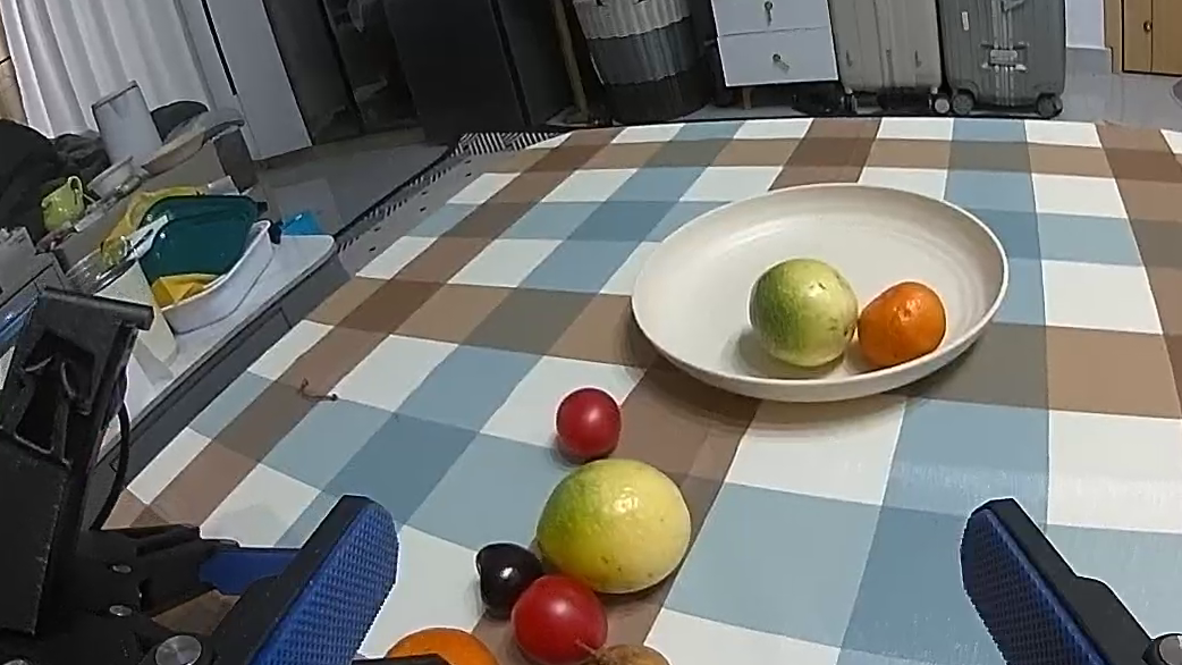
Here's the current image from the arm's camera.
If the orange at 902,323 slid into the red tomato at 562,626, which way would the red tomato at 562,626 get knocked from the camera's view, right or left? Left.
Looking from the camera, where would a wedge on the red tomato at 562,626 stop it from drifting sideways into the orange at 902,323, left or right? Right.
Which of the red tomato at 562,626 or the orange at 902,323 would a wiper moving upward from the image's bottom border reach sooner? The red tomato.
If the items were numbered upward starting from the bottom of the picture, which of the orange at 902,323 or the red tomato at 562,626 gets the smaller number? The red tomato.
